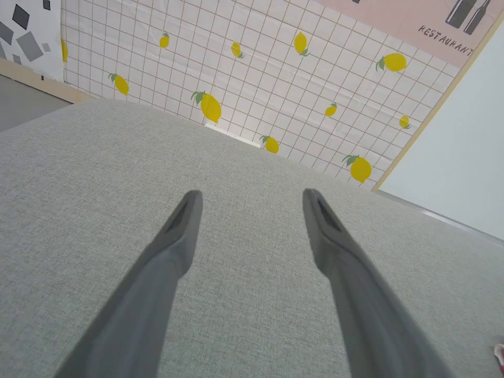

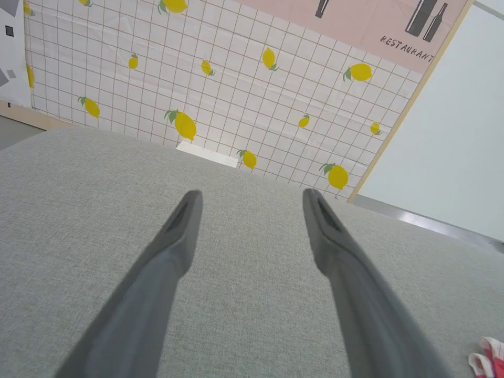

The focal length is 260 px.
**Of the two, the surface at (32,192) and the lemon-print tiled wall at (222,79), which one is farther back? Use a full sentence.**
In terms of distance to the camera, between the surface at (32,192) and the lemon-print tiled wall at (222,79) the larger belongs to the lemon-print tiled wall at (222,79).

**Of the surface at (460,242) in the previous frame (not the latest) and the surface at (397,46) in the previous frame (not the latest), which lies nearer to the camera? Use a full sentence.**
The surface at (460,242) in the previous frame (not the latest) and the surface at (397,46) in the previous frame (not the latest) differ in depth, and the closer of them is the surface at (460,242) in the previous frame (not the latest).

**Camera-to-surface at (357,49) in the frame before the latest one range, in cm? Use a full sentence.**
The depth of the surface at (357,49) in the frame before the latest one is 75.3 centimeters.

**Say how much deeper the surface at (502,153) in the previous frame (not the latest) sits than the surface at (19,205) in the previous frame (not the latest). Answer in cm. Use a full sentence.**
From the viewpoint, the surface at (502,153) in the previous frame (not the latest) is farther than the surface at (19,205) in the previous frame (not the latest) by approximately 81.8 centimeters.

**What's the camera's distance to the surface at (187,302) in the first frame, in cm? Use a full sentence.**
The estimated depth of the surface at (187,302) in the first frame from the camera is 18.1 centimeters.

